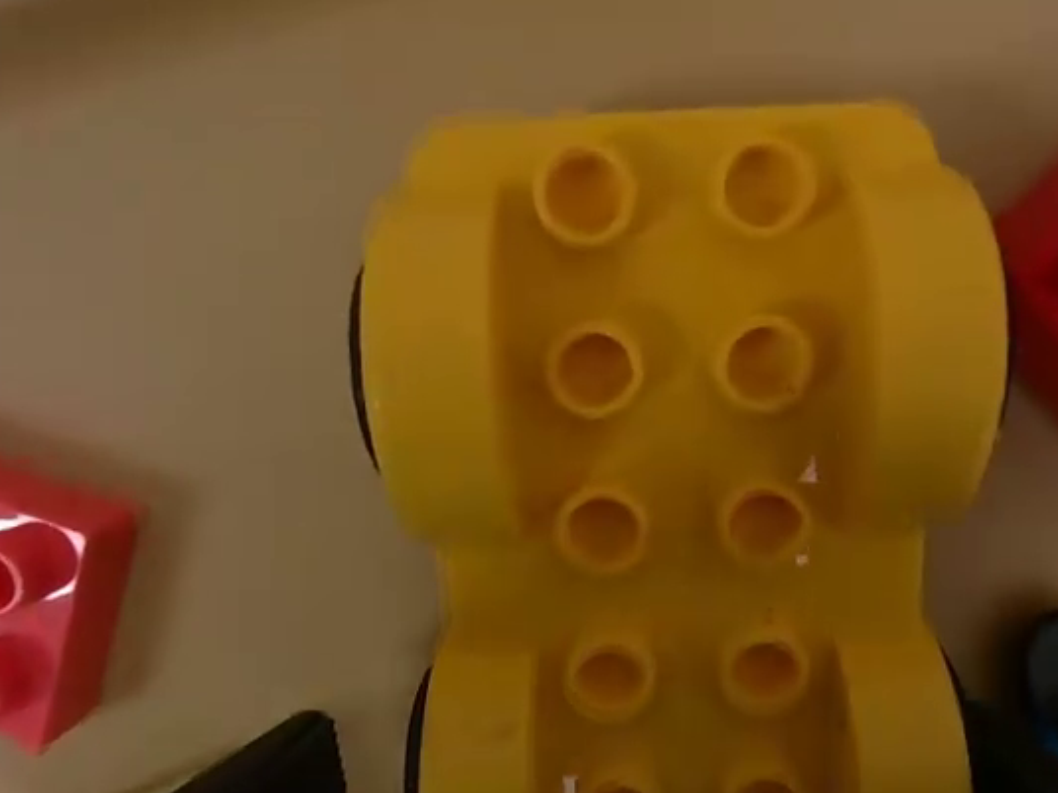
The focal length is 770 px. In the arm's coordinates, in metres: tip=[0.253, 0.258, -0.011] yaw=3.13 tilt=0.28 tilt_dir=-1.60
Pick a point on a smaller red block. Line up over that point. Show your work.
Smaller red block: pixel (48, 602)
Spot straight below the gripper: (638, 750)
Gap right in the picture ≈ -0.076 m
Gap up in the picture ≈ 0.017 m
Picture right, in the arm's axes = (cos(yaw), sin(yaw)) = (cos(3.13), sin(3.13)) = (-1.000, 0.012)
Picture up, in the arm's axes = (-sin(yaw), cos(yaw)) = (-0.012, -1.000)
Move = gap right × picture right + gap up × picture up = -0.076 × (-1.000, 0.012) + 0.017 × (-0.012, -1.000) = (0.076, -0.018) m
New position = tip + move = (0.253, 0.258) + (0.076, -0.018) = (0.329, 0.240) m
Distance to move = √(0.076² + (-0.018)²) = 0.078 m
Lined up before the move (within 0.02 m)? 0.078 ≥ 0.02, so no
